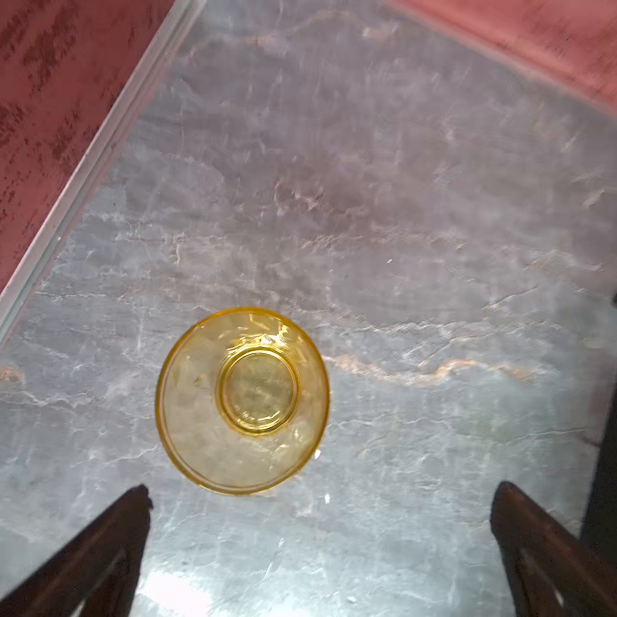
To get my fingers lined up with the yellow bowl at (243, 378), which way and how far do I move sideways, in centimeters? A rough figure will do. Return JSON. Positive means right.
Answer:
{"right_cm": -5}
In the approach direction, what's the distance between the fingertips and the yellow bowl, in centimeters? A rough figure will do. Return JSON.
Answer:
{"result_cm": 15}
